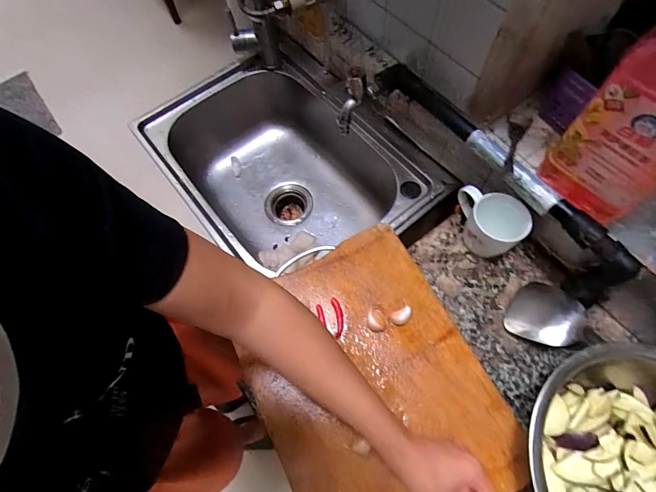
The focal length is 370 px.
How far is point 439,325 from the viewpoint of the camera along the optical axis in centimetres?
53.6

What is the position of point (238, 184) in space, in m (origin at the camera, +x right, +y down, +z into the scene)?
(-0.211, -0.147, 0.887)

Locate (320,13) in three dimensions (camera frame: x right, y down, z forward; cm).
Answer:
(-1.3, -40.0, 64.5)

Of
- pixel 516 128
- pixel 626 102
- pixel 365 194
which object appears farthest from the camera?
pixel 365 194

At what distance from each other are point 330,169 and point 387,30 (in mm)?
354

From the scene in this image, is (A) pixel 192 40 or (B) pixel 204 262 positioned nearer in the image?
(B) pixel 204 262

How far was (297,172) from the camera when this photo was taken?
883mm

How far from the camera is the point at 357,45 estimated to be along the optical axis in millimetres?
639

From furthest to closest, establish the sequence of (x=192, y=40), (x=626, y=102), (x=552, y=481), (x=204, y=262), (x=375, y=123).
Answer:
(x=192, y=40) > (x=375, y=123) > (x=552, y=481) > (x=626, y=102) > (x=204, y=262)

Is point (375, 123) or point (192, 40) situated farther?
point (192, 40)

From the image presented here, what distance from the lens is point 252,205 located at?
2.821ft

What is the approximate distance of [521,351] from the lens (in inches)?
21.05

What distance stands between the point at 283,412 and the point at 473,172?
1.531 ft

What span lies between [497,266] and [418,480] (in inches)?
13.83

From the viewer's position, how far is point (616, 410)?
1.538 ft

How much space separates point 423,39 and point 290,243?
1.499 ft

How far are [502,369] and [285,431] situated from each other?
0.31 metres

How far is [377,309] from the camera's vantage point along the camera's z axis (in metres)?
0.54

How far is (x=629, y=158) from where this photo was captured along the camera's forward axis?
388 mm

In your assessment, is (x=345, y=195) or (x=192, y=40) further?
(x=192, y=40)

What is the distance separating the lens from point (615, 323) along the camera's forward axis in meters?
0.54

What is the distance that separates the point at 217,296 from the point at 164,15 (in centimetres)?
201.3

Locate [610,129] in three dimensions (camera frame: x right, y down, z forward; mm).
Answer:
(289, -119, 381)
